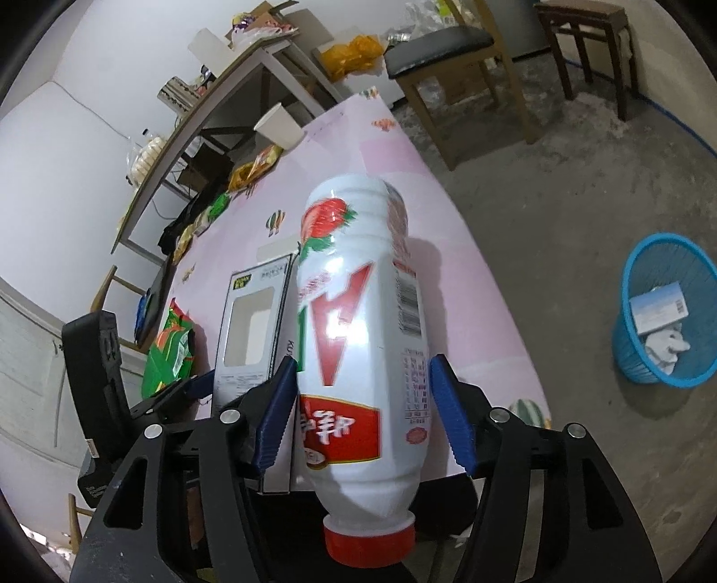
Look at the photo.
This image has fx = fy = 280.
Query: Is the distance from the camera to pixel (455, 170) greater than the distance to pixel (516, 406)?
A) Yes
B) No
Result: A
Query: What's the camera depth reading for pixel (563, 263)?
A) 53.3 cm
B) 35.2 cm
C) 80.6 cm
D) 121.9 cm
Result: A
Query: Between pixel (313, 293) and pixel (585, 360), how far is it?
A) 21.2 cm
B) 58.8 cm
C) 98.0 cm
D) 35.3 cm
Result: B
